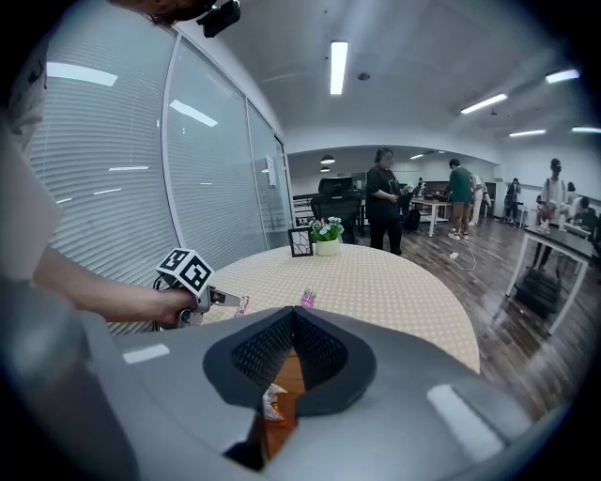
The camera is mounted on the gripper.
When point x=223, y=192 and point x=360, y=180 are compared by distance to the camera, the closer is point x=223, y=192.
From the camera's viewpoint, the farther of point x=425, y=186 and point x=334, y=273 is point x=425, y=186.
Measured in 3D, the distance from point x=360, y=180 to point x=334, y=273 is 168.7 inches.
